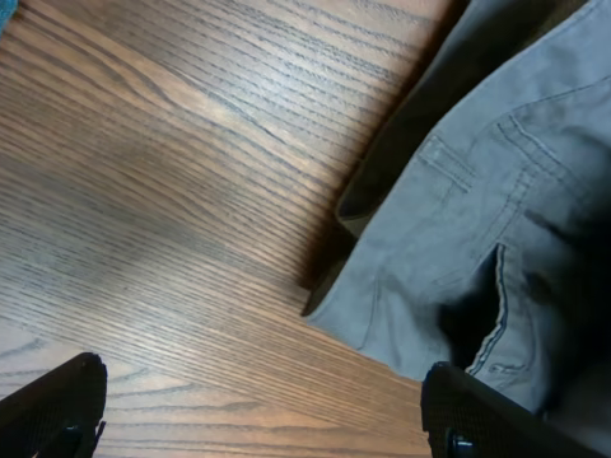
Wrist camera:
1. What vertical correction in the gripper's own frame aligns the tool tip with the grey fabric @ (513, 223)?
3.1 centimeters down
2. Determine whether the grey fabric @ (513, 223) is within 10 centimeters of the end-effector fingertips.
No
